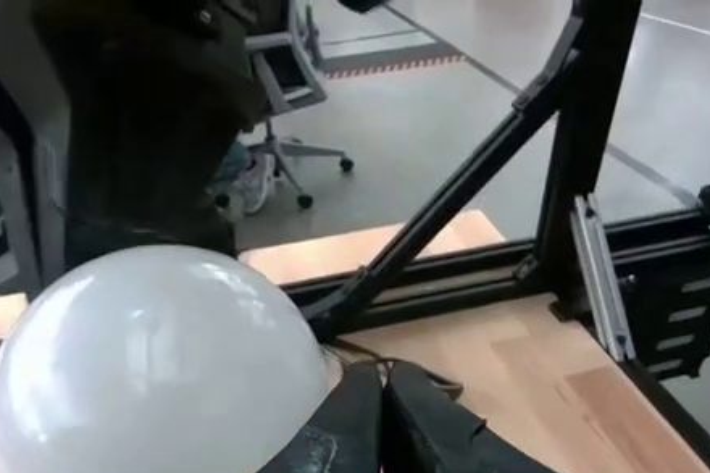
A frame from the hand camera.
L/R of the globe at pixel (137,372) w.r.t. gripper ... left
